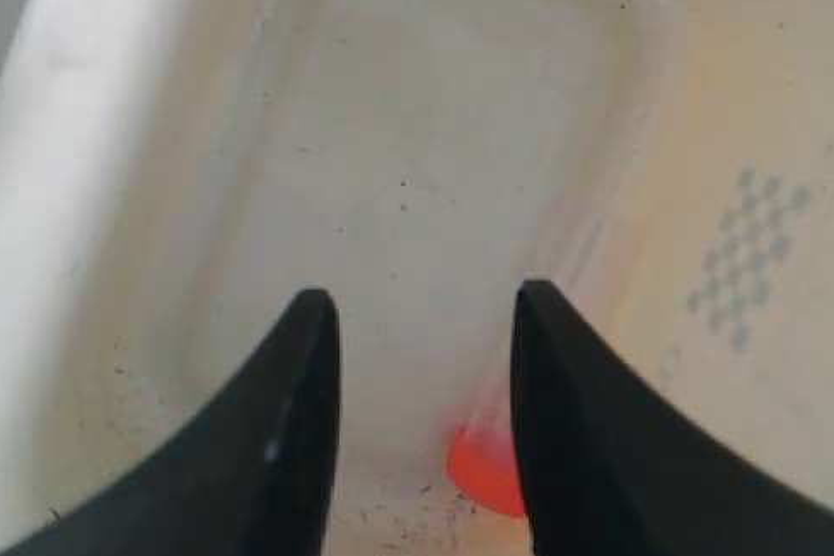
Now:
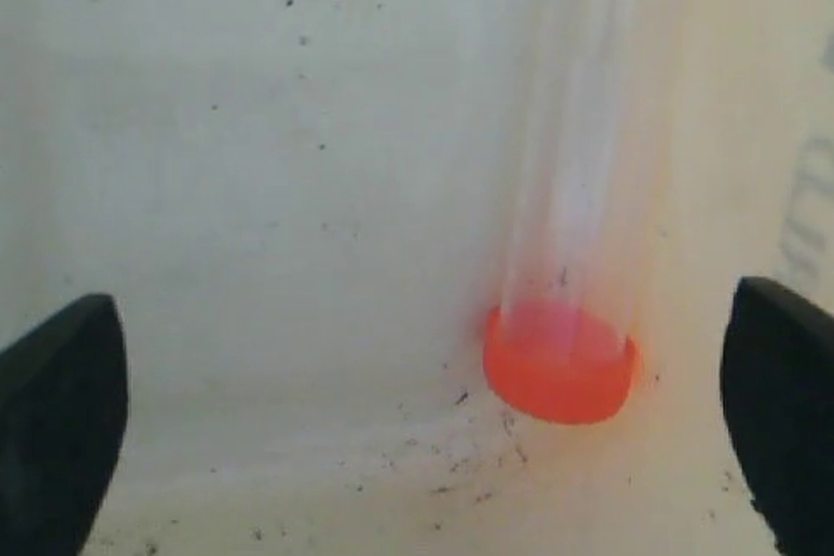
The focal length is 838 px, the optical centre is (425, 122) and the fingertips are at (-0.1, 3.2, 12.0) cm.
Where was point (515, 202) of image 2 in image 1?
[495, 354]
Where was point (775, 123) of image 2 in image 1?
[657, 338]
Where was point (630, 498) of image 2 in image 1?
out of view
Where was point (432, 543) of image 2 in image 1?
out of view
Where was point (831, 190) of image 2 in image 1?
[671, 379]
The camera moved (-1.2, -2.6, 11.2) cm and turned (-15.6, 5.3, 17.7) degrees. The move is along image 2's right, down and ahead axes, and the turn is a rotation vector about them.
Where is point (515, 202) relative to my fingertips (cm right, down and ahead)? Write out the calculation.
Same point in image 1: (495, 354)
Lens distortion: small
Corrected for the turn = (495, 354) rotated by (15.6, -5.3, -17.7) degrees = (447, 104)
Parallax in y = 104 - 202 = -98 px
Pixels from centre = 104 - 122 = -18 px
Depth = (focal length * move down - pixels from centre * move ahead) / parallax = (838 * (-2.6) - (-18) * 11.2) / (-98) = (-2178.8 - (-201.6)) / (-98) = -1977.2 / (-98) = 20.2 cm
Right of the camera = (x - centre x) * depth / focal length = (515 - 425) * 20.2 / 838 = 2.2 cm
Down from the camera = (y - centre y) * depth / focal length = (202 - 122) * 20.2 / 838 = 1.9 cm
From the fingertips = (right, down, depth) - fingertips = (2.2, 1.9, 20.2) - (-0.1, 3.2, 12.0) = (2.3, -1.3, 8.2) cm
Would closing now pinch that exact spot? no
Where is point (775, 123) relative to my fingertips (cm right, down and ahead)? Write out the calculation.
Same point in image 1: (657, 338)
Lens distortion: small
Corrected for the turn = (657, 338) rotated by (15.6, -5.3, -17.7) degrees = (590, 41)
Parallax in x = 590 - 775 = -185 px
Pixels from centre = 590 - 425 = 165 px
Depth = (focal length * move right - pixels from centre * move ahead) / parallax = (838 * (-1.2) - 165 * 11.2) / (-185) = (-1005.6 - 1848) / (-185) = -2853.6 / (-185) = 15.4 cm
Right of the camera = (x - centre x) * depth / focal length = (775 - 425) * 15.4 / 838 = 6.4 cm
Down from the camera = (y - centre y) * depth / focal length = (123 - 122) * 15.4 / 838 = 0.0 cm
From the fingertips = (right, down, depth) - fingertips = (6.4, 0.0, 15.4) - (-0.1, 3.2, 12.0) = (6.5, -3.2, 3.4) cm
Would closing now pinch that exact spot? no
